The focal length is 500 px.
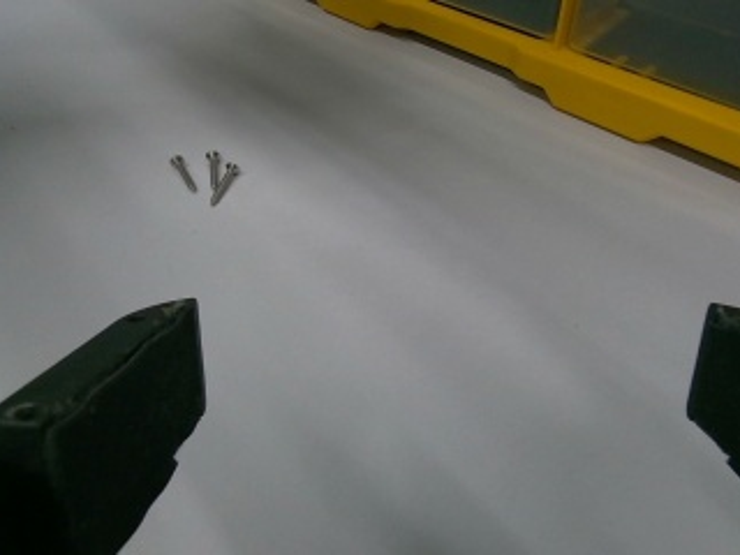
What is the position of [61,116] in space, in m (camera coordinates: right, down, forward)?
(-0.181, -0.094, 0.302)

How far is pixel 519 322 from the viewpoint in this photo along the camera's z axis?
0.182 m

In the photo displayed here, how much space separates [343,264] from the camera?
20.9 centimetres

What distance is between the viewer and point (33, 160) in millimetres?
277

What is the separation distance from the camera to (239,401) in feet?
0.576

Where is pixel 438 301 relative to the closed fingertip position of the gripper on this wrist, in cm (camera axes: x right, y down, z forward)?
(1.2, 0.3, 8.0)

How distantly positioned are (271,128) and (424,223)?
11.1 cm

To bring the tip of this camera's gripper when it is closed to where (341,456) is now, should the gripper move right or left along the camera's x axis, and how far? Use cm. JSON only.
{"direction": "left", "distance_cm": 2.3}

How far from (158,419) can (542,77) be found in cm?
25.3

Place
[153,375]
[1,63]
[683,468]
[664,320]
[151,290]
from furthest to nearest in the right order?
[1,63], [151,290], [664,320], [683,468], [153,375]

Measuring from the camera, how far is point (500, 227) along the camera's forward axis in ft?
0.695

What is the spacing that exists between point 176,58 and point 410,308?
0.255m

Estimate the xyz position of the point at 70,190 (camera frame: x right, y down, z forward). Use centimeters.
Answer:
(-15.0, -4.4, 25.8)

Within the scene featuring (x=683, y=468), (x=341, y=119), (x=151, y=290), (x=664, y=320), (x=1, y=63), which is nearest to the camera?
(x=683, y=468)

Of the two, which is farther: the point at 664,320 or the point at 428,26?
the point at 428,26

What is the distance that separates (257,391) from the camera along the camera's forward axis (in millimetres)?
177

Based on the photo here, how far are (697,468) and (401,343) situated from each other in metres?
0.099

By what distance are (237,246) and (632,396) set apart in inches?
6.49

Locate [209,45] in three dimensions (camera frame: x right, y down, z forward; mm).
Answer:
(-108, -157, 344)

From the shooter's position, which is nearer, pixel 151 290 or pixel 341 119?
pixel 151 290

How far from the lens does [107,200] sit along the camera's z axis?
0.822ft

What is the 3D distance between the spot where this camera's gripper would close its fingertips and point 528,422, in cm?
7.1

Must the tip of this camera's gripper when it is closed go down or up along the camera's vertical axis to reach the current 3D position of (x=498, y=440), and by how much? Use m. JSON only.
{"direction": "down", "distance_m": 0.045}

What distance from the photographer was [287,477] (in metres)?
0.157

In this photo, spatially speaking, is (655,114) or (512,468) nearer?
(512,468)

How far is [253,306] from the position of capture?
200 mm

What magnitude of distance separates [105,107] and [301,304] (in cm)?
20.2
